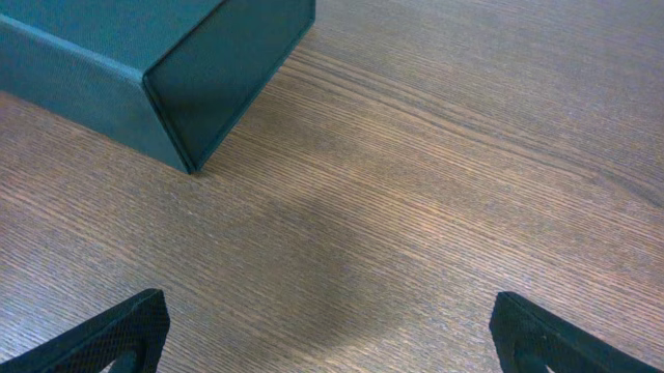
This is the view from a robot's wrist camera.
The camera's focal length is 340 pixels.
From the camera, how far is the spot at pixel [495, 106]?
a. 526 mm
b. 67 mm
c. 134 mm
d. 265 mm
d
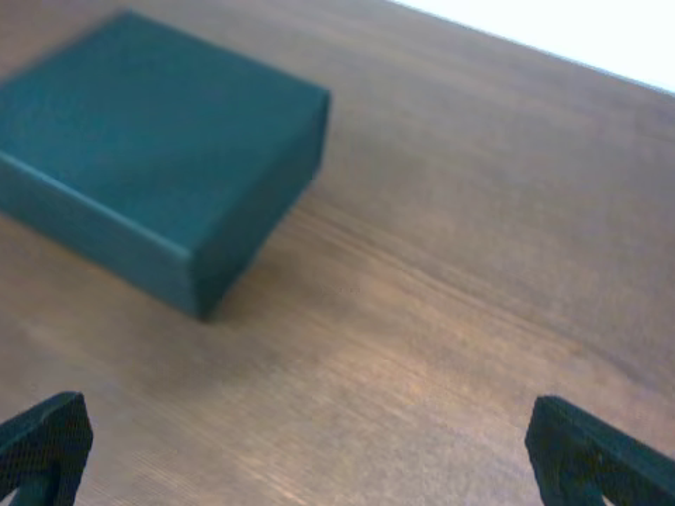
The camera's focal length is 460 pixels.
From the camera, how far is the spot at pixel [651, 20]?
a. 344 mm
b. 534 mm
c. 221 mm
b
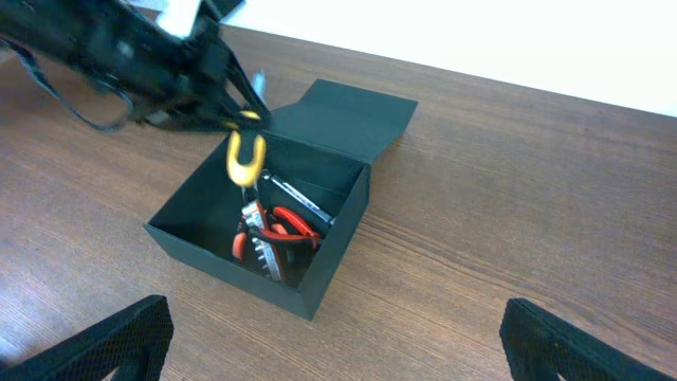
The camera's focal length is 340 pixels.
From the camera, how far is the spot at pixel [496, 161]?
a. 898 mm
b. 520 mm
b
